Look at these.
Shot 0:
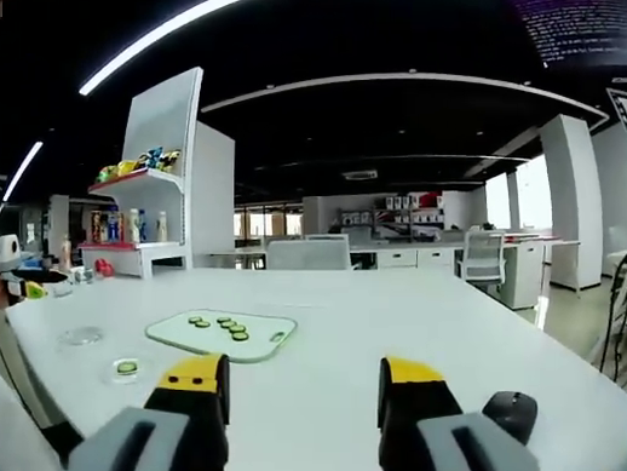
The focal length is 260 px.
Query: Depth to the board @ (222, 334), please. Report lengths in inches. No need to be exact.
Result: 17
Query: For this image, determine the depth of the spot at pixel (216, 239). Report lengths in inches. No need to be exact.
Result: 130
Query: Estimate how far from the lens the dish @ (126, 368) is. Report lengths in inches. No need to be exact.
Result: 10
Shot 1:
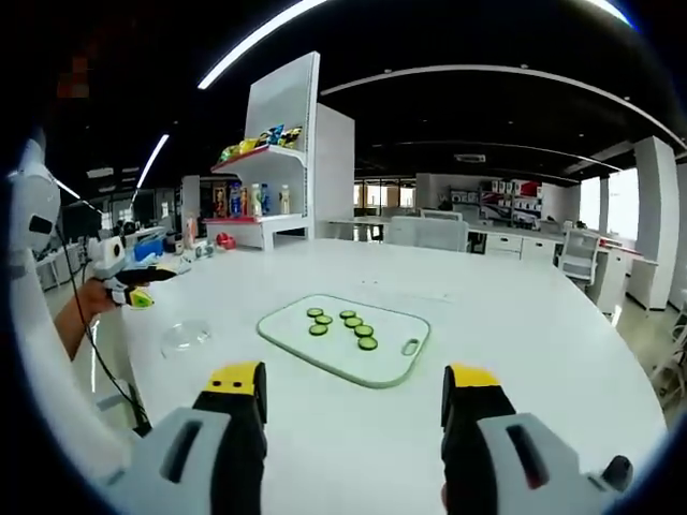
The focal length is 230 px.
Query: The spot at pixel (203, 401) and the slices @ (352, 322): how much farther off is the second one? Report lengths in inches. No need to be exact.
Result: 14
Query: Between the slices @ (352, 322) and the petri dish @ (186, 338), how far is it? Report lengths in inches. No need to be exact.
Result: 13
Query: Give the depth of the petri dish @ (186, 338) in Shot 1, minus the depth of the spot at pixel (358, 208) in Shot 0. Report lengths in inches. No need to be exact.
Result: -222
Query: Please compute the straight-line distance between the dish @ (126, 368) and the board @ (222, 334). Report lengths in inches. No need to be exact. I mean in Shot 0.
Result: 8
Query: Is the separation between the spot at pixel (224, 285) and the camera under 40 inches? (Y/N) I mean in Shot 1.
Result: Y.
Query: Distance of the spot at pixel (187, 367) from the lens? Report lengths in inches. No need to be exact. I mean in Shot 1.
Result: 10
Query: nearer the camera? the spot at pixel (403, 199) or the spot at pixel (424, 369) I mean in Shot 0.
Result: spot at pixel (424, 369)
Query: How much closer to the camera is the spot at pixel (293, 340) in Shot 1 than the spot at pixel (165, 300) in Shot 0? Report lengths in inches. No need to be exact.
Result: 13
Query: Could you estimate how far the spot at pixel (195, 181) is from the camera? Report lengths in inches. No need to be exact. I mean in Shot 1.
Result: 214
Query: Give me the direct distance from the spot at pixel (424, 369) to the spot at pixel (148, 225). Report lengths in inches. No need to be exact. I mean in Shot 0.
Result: 65
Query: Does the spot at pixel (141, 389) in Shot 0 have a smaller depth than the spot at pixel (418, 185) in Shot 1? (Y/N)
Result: Y.
